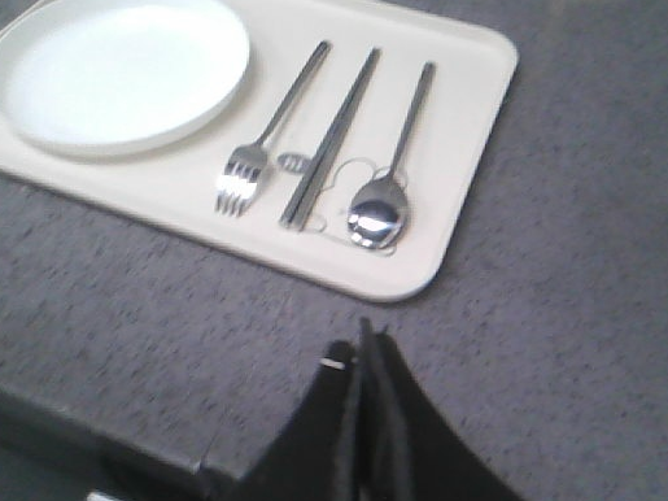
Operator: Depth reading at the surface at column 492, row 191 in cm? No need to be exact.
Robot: 41
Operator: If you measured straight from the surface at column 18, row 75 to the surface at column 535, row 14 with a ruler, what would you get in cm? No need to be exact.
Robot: 41
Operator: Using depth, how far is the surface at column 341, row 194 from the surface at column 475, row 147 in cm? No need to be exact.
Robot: 10
